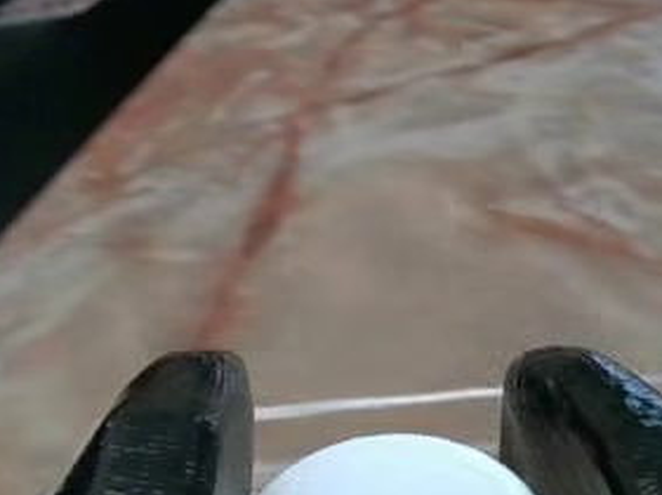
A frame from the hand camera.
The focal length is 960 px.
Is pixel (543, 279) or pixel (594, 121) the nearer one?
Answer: Pixel (543, 279).
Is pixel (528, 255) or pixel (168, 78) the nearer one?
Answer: Pixel (528, 255).
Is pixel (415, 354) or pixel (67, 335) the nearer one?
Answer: Pixel (415, 354).
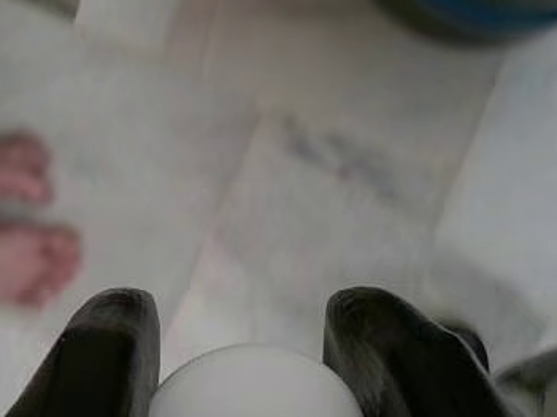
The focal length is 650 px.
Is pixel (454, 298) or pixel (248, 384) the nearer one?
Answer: Pixel (248, 384).
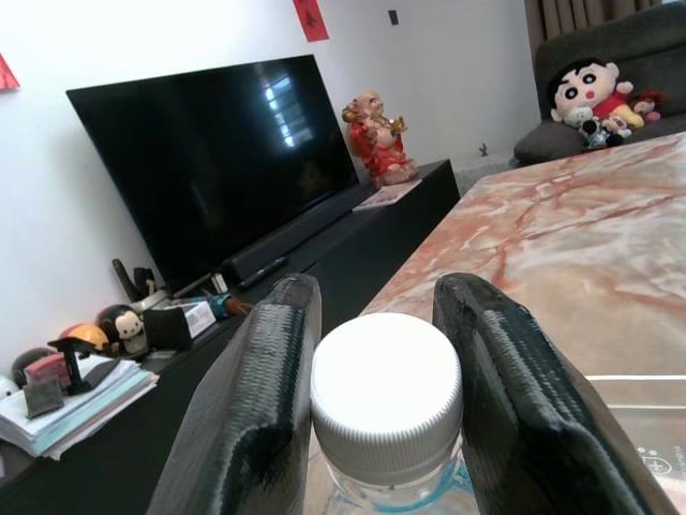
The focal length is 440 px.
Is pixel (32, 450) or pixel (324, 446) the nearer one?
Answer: Pixel (324, 446).
